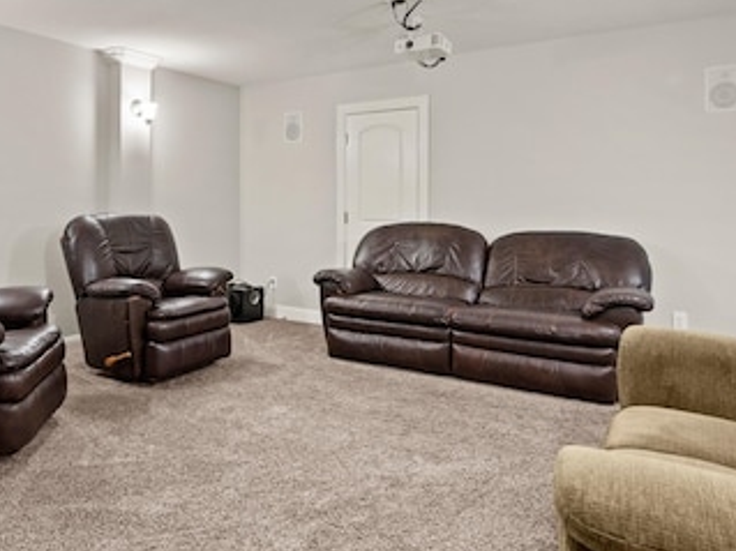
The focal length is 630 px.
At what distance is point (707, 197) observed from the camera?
4.71 meters

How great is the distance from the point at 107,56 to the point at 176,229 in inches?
66.4

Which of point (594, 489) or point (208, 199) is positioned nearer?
point (594, 489)

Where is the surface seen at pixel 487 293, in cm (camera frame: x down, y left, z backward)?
(11, -85, -488)

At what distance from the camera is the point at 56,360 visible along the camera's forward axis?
3.06 m

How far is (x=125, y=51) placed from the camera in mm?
4843

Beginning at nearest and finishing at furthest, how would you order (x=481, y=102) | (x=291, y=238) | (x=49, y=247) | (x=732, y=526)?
(x=732, y=526) → (x=49, y=247) → (x=481, y=102) → (x=291, y=238)

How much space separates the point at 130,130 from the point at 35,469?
3236mm

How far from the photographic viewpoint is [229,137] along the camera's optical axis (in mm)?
6392

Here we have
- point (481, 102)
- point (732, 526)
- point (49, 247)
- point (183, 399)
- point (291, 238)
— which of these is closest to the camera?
point (732, 526)

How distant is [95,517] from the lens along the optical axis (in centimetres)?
221

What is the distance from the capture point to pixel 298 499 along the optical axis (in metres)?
2.47

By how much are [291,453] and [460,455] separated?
0.76m

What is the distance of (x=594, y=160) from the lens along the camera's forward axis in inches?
197

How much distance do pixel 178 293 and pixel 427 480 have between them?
236 cm

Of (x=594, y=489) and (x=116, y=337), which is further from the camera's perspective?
(x=116, y=337)

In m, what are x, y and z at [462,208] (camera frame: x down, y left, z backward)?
(-0.60, -0.78, -5.57)

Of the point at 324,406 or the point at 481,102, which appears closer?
the point at 324,406

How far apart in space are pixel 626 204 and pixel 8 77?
182 inches

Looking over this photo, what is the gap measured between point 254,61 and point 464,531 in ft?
14.2

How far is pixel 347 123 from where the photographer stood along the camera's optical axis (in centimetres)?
595

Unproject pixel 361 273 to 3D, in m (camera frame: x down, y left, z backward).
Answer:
(-0.04, 0.09, -5.09)

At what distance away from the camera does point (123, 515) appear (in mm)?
2244
